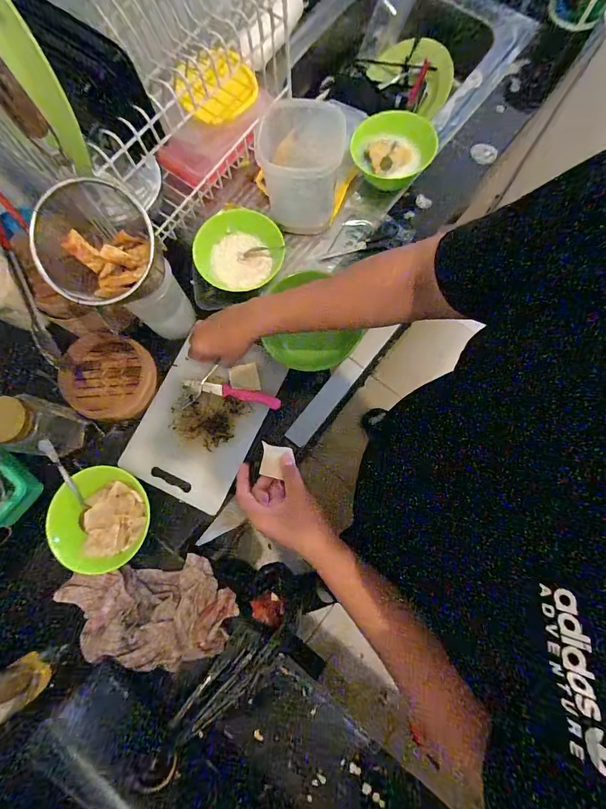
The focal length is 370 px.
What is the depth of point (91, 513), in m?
0.547
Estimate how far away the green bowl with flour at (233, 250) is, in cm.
67.1
